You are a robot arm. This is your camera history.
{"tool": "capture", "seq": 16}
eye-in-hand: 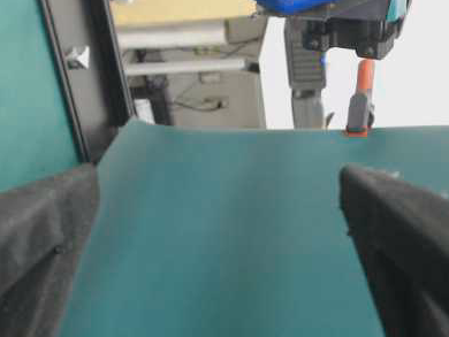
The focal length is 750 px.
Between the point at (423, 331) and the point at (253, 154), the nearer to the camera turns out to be the point at (423, 331).
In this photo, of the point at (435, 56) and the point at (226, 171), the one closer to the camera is the point at (226, 171).
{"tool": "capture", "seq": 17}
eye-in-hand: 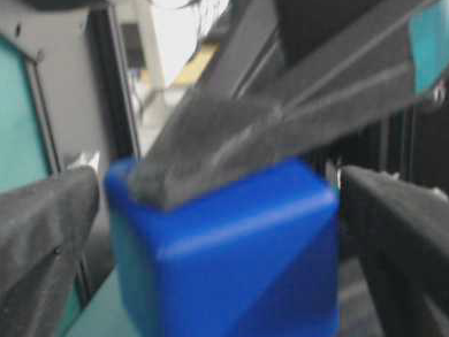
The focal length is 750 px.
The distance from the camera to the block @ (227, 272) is 0.144 m.
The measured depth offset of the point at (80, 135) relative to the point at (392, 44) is 0.505 m.
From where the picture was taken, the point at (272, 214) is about 0.145 m away.
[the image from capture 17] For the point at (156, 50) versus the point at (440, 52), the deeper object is the point at (156, 50).
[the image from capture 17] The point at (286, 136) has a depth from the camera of 0.156 m.
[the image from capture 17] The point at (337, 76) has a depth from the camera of 0.160 m.
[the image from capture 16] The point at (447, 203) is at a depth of 0.122 m.
